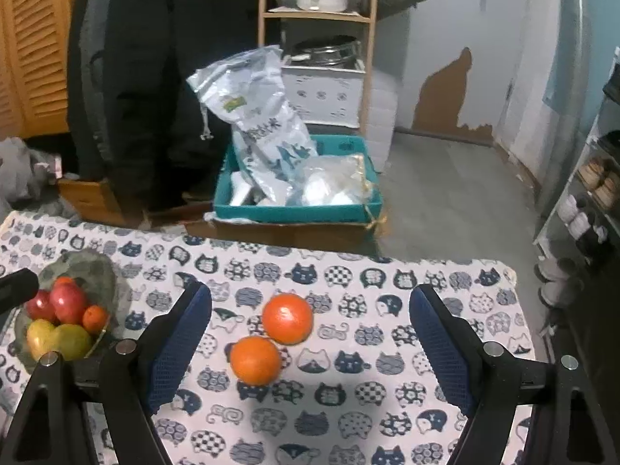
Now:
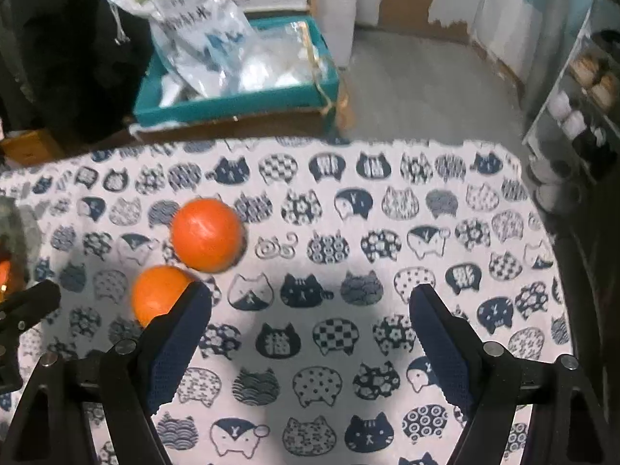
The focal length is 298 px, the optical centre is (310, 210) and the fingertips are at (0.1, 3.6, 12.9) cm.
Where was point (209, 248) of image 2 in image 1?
[293, 329]
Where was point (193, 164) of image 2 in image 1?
[274, 264]
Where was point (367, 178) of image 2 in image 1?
[400, 288]
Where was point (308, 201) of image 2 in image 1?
[357, 302]
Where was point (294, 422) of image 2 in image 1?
[337, 448]
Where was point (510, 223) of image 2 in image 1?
[499, 322]
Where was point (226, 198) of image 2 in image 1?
[299, 293]
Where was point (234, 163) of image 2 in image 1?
[306, 268]
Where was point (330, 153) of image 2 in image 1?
[376, 268]
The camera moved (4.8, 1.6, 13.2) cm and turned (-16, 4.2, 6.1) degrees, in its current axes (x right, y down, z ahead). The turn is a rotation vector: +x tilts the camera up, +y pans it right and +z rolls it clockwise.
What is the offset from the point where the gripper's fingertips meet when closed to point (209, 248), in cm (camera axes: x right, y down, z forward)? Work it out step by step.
In image 1: (293, 329)
Lens distortion: too large to triangulate
Depth ≈ 23.7 cm
Right of the camera ≈ -8.4 cm
Down from the camera ≈ 3.2 cm
Offset = (right, down, depth) - fingertips = (-8.4, 3.2, 23.7) - (0.1, 3.6, 12.9) = (-8.5, -0.4, 10.8) cm
Between the fingers? no
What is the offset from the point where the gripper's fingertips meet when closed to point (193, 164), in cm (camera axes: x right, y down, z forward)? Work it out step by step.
In image 1: (274, 264)
Lens distortion: too large to triangulate
Depth ≈ 31.2 cm
Right of the camera ≈ -13.1 cm
Down from the camera ≈ -5.1 cm
Offset = (right, down, depth) - fingertips = (-13.1, -5.1, 31.2) - (0.1, 3.6, 12.9) = (-13.2, -8.7, 18.3) cm
Between the fingers? no
